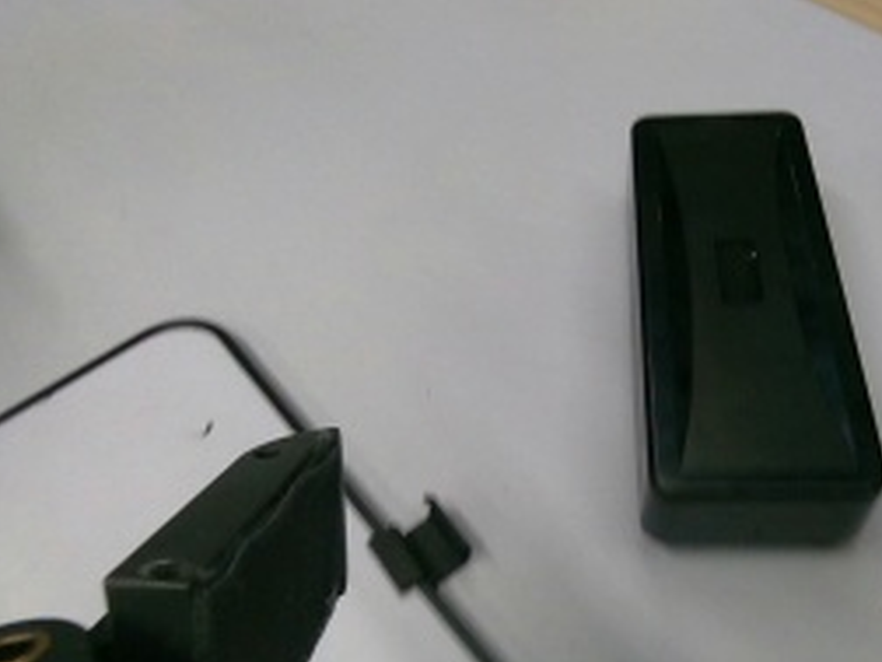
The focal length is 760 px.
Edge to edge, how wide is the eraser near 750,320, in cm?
From the image, the width of the eraser near 750,320 is estimated at 4.7 centimetres.
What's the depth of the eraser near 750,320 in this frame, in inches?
Along the camera's viewing axis, the eraser near 750,320 is 6.9 inches out.
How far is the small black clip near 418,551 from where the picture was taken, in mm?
Measured from the camera, the small black clip near 418,551 is 177 millimetres away.
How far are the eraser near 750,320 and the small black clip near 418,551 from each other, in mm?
The small black clip near 418,551 lies at a distance from the eraser near 750,320 of about 94 millimetres.
